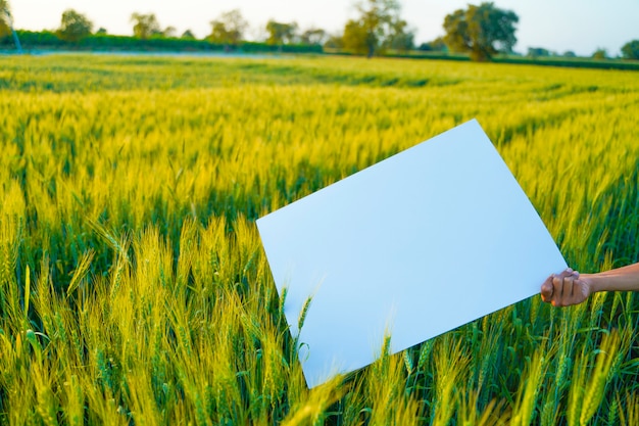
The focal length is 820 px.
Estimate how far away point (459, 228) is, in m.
1.659
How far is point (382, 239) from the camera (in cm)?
169.9
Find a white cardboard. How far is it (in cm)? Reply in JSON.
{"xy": [407, 252], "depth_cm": 165.5}
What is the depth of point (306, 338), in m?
1.601
